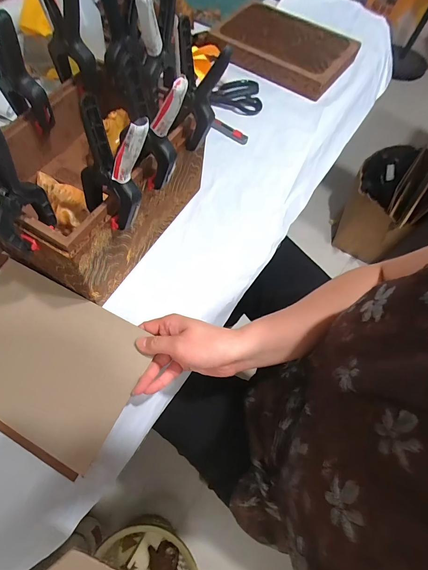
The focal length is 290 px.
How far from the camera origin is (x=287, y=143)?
59.7 centimetres

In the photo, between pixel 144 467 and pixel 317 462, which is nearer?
pixel 317 462

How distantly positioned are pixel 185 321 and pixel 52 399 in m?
0.18

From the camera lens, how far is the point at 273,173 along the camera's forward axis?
57.0 centimetres

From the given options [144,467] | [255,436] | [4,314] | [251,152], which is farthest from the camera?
[144,467]

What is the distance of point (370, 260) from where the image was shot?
54.27 inches

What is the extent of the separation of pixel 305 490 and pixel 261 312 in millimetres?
458

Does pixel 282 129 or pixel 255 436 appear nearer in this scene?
pixel 255 436

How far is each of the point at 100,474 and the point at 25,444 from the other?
0.10 m

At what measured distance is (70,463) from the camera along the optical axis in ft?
0.90

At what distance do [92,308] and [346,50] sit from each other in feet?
2.39

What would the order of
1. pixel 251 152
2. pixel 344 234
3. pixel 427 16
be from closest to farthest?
1. pixel 251 152
2. pixel 344 234
3. pixel 427 16

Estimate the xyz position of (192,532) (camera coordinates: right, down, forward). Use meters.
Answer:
(-0.071, 0.796, 0.830)

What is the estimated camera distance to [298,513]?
0.22 meters

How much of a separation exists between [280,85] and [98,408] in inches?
28.20

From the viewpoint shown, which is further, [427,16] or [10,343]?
[427,16]

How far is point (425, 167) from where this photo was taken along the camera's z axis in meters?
1.26

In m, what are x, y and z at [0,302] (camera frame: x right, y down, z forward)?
(-0.279, 0.025, 0.347)

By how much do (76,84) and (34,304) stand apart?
291mm

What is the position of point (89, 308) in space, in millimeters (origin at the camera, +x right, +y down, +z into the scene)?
(-160, 33, 354)

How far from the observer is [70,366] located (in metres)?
0.32

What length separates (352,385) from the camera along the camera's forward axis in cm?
23.3

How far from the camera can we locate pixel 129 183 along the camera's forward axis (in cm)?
29.1
